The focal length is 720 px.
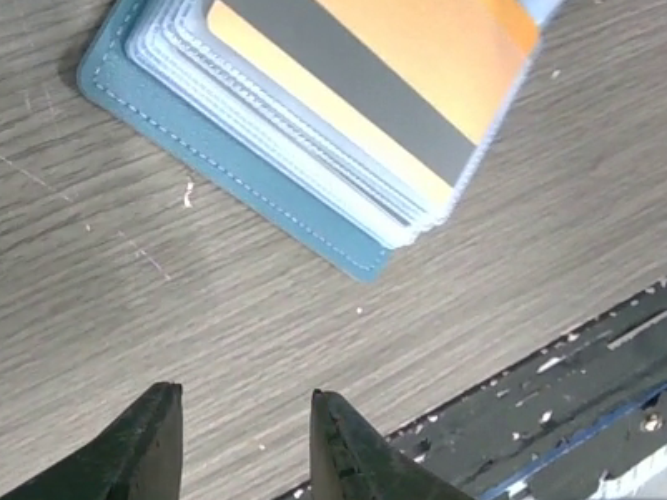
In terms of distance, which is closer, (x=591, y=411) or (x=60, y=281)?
(x=60, y=281)

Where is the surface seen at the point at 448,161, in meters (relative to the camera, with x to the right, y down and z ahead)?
(0.029, -0.023, 0.196)

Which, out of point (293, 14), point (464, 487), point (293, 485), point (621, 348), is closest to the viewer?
point (293, 14)

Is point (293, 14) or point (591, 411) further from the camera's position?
point (591, 411)

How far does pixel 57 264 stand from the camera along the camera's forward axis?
163 millimetres

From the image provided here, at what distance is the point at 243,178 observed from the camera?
176 millimetres

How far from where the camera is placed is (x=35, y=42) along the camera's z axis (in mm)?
143

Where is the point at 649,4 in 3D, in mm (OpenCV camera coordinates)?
(97, -76, 242)

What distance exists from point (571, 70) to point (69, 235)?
0.160m

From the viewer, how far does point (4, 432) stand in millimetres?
170

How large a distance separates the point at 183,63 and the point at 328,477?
0.089 meters

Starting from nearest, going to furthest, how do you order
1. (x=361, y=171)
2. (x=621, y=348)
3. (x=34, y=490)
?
(x=34, y=490) < (x=361, y=171) < (x=621, y=348)

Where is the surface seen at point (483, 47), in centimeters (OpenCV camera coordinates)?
(3.7, -5.0, 19.0)

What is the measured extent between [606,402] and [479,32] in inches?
8.10

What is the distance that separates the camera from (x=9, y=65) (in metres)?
0.142

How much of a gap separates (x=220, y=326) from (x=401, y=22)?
9.0 centimetres

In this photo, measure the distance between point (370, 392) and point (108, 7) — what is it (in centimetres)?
14.7

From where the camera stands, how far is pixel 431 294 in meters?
0.239

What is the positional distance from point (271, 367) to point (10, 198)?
0.093 m

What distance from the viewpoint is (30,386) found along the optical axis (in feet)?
0.559

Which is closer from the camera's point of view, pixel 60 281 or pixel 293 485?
pixel 60 281

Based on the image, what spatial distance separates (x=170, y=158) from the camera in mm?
170

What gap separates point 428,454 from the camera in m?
0.272
